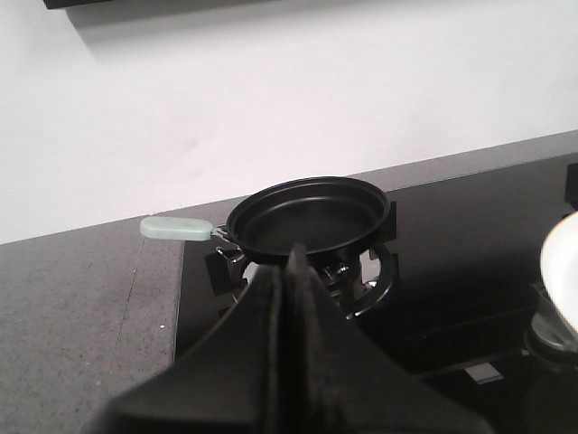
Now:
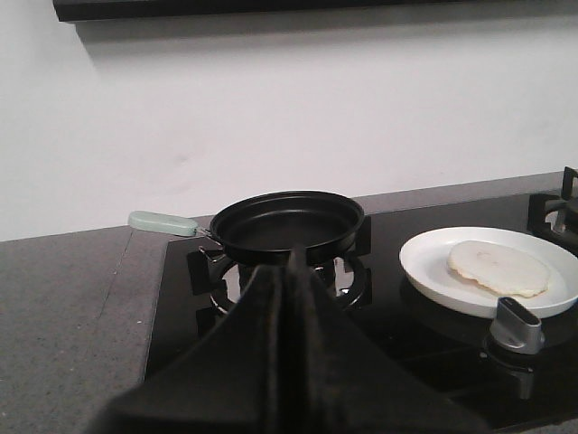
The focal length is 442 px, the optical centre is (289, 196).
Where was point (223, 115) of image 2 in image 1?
[231, 95]
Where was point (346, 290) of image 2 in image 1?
[373, 283]
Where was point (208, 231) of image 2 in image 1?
[224, 232]
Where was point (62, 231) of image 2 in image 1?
[79, 225]
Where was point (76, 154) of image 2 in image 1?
[83, 147]
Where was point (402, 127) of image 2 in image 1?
[422, 93]
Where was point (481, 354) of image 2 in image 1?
[523, 352]
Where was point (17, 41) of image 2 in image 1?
[9, 34]
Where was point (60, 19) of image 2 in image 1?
[49, 7]
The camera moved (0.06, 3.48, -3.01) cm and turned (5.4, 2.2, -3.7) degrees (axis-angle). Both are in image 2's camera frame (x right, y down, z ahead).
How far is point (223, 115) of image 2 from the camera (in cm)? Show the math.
Match in image 1: (231, 95)
Lens distortion: small
With the camera's turn undone = (231, 95) rotated by (-5.4, -2.2, 3.7) degrees = (220, 134)
Disparity in y = 134 - 115 = 19 px
Pixels from centre = 134 - 196 = -62 px
Depth = (focal length * move down - pixels from centre * move ahead) / disparity = (442 * 3.48 - (-62) * (-3.01)) / 19 = (1538.16 - 186.62) / 19 = 1351.54 / 19 = 71.1 cm
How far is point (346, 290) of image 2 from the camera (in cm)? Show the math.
Match in image 1: (373, 283)
Lens distortion: small
With the camera's turn undone = (373, 283) rotated by (-5.4, -2.2, 3.7) degrees = (350, 331)
Disparity in y = 331 - 290 = 41 px
Pixels from centre = 331 - 196 = 135 px
Depth = (focal length * move down - pixels from centre * move ahead) / disparity = (442 * 3.48 - 135 * (-3.01)) / 41 = (1538.16 - (-406.35)) / 41 = 1944.51 / 41 = 47.4 cm
